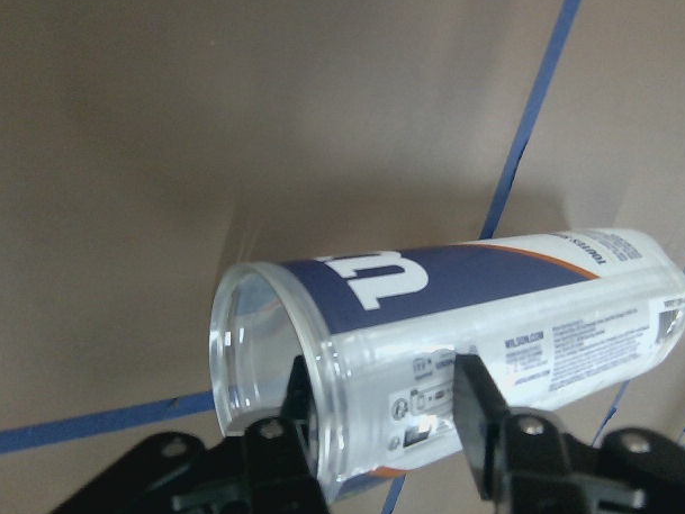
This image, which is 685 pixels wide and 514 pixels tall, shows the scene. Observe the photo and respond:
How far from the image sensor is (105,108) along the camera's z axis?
14.3cm

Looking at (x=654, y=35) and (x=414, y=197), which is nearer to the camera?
(x=414, y=197)

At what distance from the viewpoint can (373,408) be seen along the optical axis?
14.8 cm

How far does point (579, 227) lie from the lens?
29.5 centimetres

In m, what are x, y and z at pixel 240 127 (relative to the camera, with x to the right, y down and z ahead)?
(-0.032, -0.041, 0.165)

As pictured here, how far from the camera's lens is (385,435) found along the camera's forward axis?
152 millimetres

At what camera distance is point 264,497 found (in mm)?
83

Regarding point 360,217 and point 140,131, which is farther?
point 360,217

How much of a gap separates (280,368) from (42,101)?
11.8cm

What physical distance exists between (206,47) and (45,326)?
0.320ft

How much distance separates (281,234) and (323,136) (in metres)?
0.038

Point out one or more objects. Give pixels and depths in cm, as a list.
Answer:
- can (488,314): 17.7 cm

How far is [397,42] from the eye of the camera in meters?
0.180

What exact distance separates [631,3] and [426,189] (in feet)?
0.417

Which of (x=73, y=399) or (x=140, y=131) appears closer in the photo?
(x=140, y=131)

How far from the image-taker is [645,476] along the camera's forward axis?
95mm

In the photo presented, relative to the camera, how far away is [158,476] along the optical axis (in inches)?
3.81

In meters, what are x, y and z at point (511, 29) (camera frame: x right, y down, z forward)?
(0.066, -0.088, 0.203)
